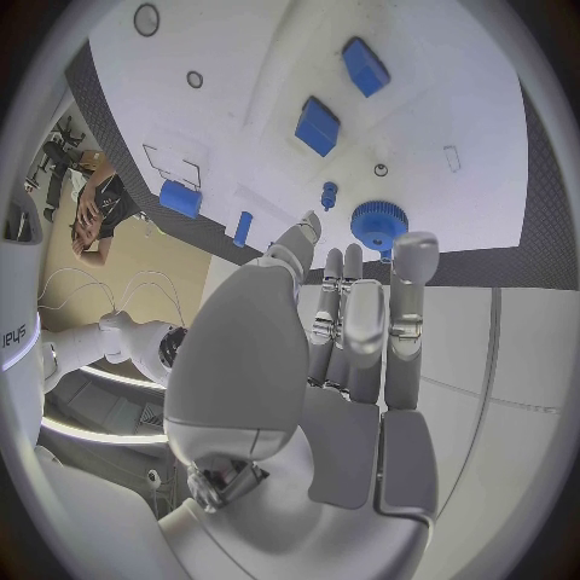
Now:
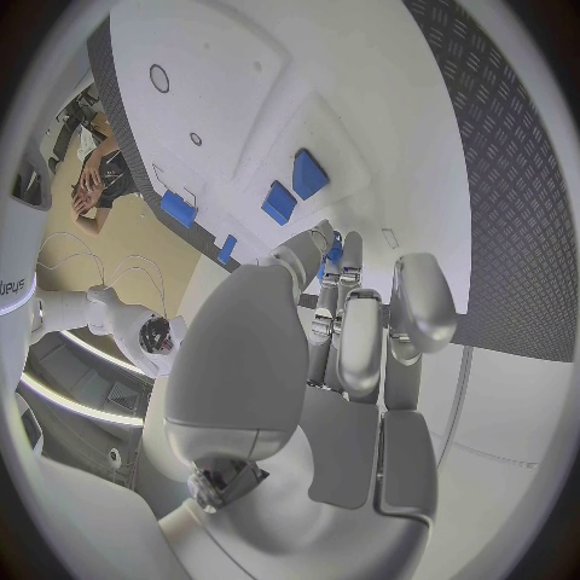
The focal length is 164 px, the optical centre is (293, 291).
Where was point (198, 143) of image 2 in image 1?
[199, 84]
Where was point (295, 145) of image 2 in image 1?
[342, 35]
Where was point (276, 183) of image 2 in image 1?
[311, 100]
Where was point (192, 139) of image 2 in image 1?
[190, 82]
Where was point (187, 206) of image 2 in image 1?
[190, 191]
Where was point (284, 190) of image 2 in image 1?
[323, 108]
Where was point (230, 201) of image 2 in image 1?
[241, 163]
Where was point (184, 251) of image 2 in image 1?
[194, 260]
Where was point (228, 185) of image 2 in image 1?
[239, 138]
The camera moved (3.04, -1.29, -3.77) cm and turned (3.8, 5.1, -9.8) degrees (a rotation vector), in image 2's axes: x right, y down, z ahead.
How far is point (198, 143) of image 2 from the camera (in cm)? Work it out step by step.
In image 1: (199, 84)
Lens distortion: too large to triangulate
Depth ≈ 10.3 cm
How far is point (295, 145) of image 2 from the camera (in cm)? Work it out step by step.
In image 1: (342, 35)
Lens distortion: too large to triangulate
Depth ≈ 8.0 cm
